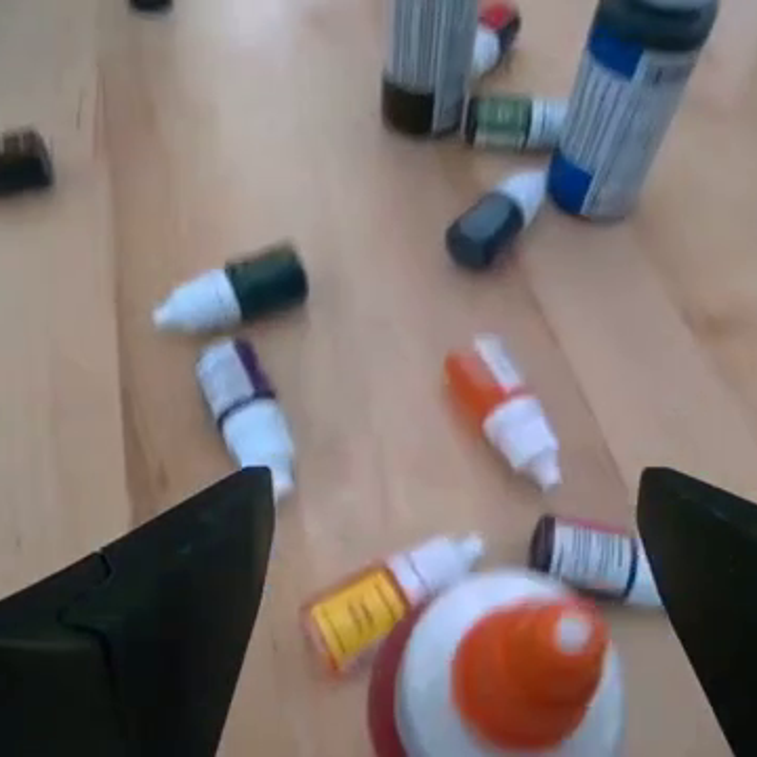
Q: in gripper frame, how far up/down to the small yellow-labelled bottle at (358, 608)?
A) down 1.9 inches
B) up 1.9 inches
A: A
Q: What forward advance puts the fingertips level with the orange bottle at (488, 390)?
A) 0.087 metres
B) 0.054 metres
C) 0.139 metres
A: A
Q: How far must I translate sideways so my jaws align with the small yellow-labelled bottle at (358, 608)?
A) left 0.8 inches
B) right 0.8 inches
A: A
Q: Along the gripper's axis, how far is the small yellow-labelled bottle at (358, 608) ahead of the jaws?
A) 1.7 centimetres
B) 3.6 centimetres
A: B
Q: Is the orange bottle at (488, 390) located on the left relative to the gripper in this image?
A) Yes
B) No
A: B
